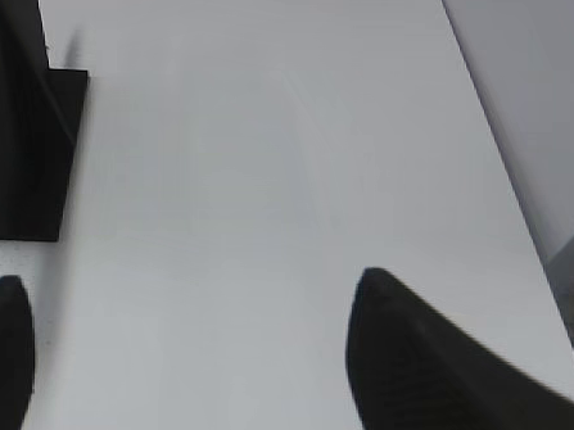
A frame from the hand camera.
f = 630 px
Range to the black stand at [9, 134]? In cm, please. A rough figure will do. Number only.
38

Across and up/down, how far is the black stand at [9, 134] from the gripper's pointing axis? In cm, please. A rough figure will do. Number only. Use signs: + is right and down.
-11, 5

